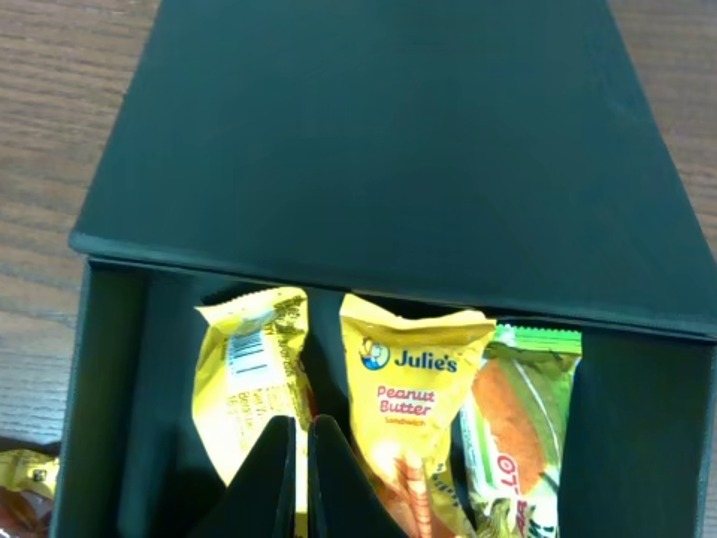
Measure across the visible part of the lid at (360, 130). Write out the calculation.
Physical size ≈ 19.2 cm
Opposite edges: (124, 101), (675, 170)
Size in pixels = √((675 - 124)² + (170 - 101)²) = 555 px
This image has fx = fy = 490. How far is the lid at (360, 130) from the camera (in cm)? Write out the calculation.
Distance = focal length · physical size / size in pixels = 490 · 19.2 / 555 = 17.0 cm
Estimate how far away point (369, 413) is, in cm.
18.7
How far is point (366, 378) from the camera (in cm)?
18.9
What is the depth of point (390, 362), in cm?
18.6
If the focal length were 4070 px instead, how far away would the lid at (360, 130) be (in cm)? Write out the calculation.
Distance = focal length · physical size / size in pixels = 4070 · 19.2 / 555 = 140.8 cm
